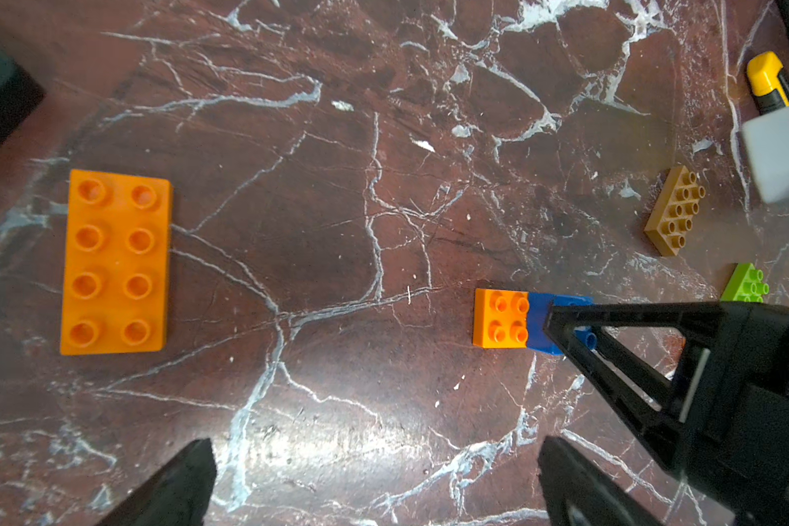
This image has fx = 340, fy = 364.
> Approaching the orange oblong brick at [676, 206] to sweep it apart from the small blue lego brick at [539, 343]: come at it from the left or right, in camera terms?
left
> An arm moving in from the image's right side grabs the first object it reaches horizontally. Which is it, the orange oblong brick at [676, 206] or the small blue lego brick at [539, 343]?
the orange oblong brick
